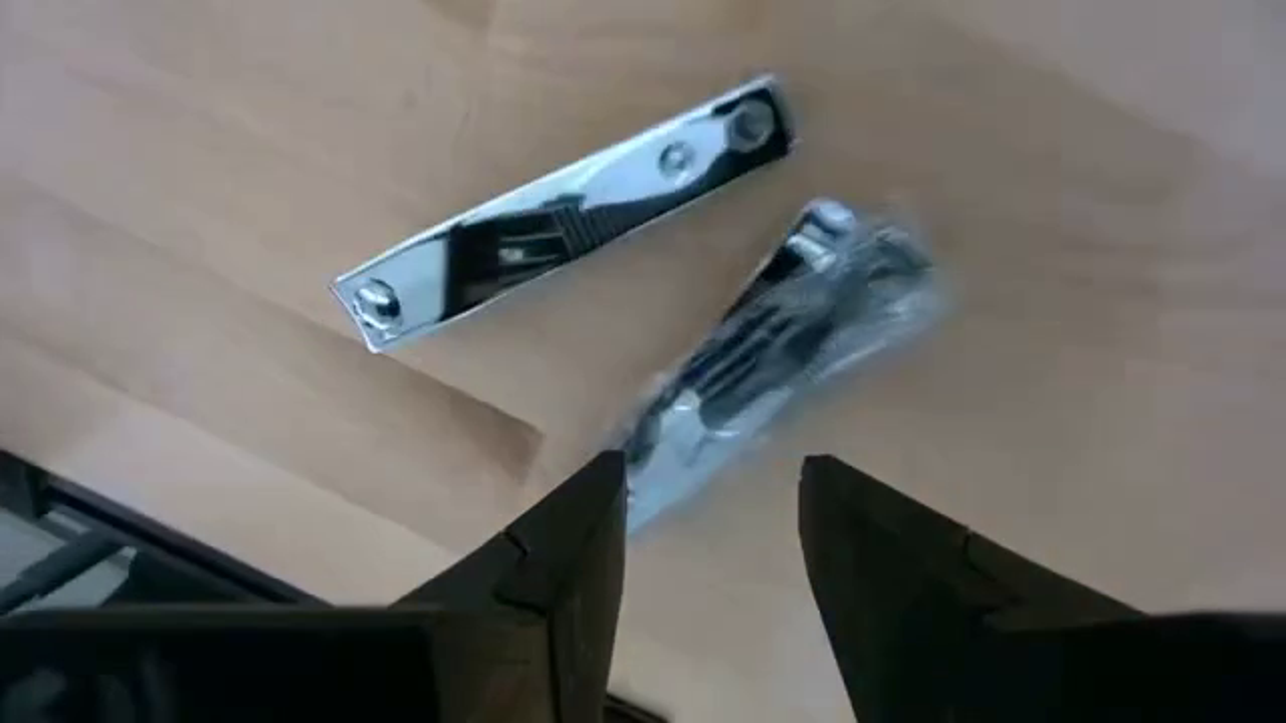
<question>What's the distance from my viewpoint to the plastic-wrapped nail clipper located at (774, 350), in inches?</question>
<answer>4.2 inches.</answer>
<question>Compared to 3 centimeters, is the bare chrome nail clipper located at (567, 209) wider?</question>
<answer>No.</answer>
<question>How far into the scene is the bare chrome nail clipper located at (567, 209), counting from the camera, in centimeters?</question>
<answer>It's 10.1 centimeters away.</answer>
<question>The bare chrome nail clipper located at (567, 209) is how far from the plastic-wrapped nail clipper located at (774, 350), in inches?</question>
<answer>Just about 1.6 inches.</answer>
